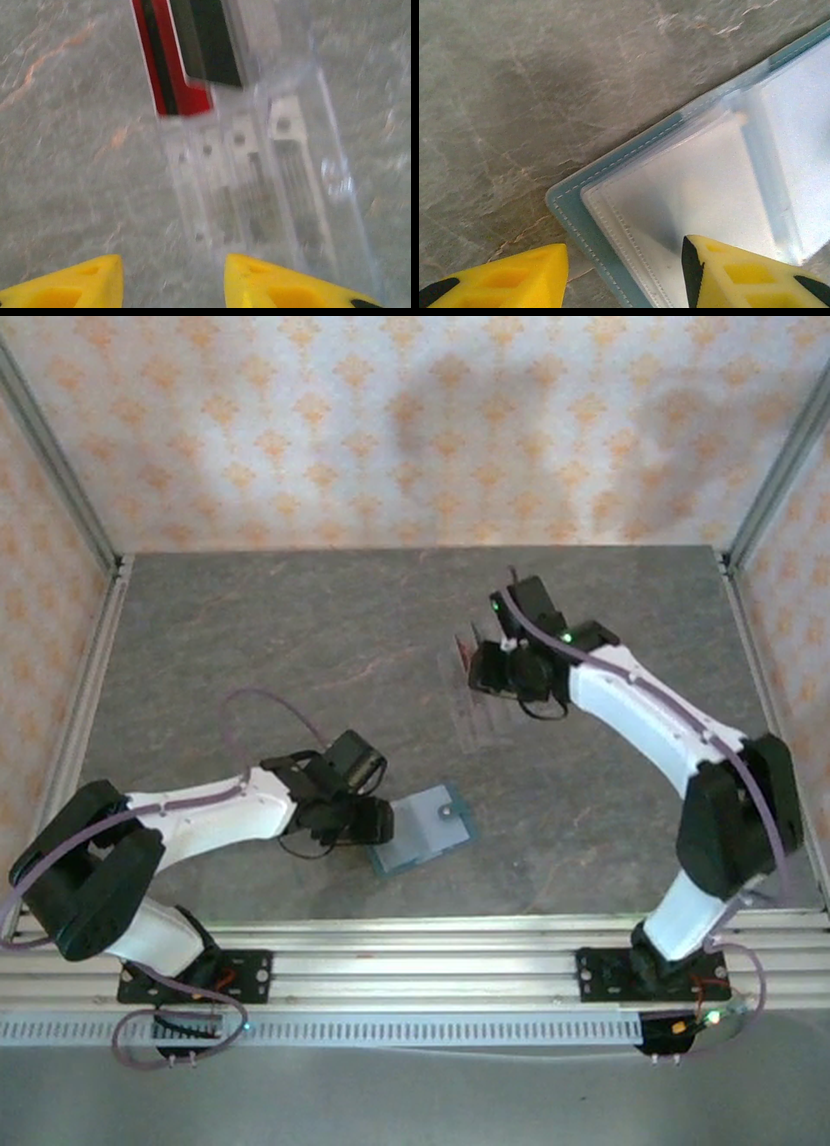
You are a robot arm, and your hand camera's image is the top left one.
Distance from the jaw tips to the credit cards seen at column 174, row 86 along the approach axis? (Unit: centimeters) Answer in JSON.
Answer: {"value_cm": 10.9}
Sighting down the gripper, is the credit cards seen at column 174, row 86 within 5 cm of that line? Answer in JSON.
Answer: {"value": true}
